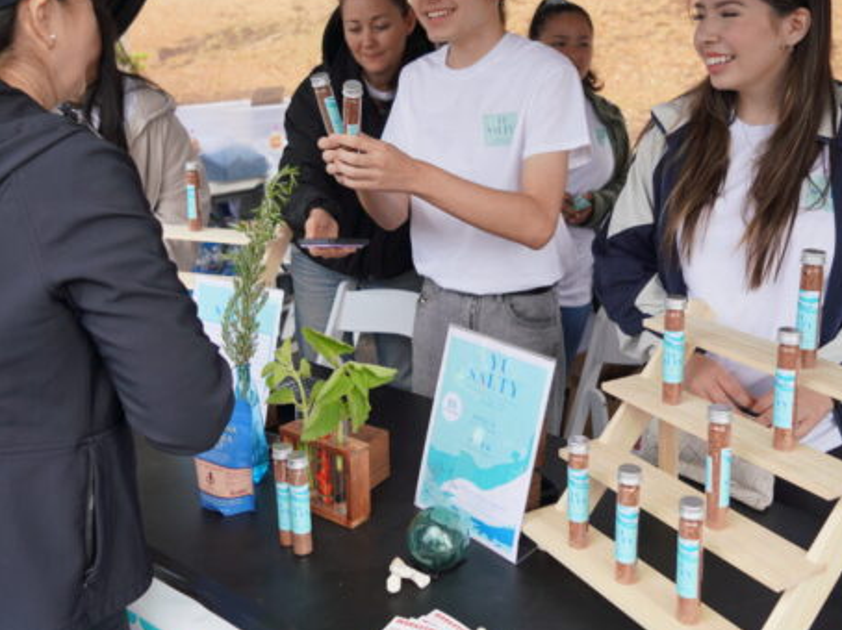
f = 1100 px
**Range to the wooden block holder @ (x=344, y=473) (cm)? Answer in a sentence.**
Looking through the camera, the wooden block holder @ (x=344, y=473) is about 145.8 cm away.

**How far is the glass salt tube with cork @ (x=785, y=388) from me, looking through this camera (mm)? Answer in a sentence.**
The camera is separated from the glass salt tube with cork @ (x=785, y=388) by 1238 mm.

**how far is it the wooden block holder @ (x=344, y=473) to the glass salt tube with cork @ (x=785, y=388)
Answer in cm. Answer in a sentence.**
The Euclidean distance from the wooden block holder @ (x=344, y=473) to the glass salt tube with cork @ (x=785, y=388) measures 58.0 cm.

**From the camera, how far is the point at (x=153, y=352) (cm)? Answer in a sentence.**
The range from the camera to the point at (x=153, y=352) is 107.7 cm.

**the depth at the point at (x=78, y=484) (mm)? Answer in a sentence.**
The z-distance from the camera to the point at (x=78, y=484) is 1107 mm.

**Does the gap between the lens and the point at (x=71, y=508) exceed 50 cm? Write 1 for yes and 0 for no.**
1

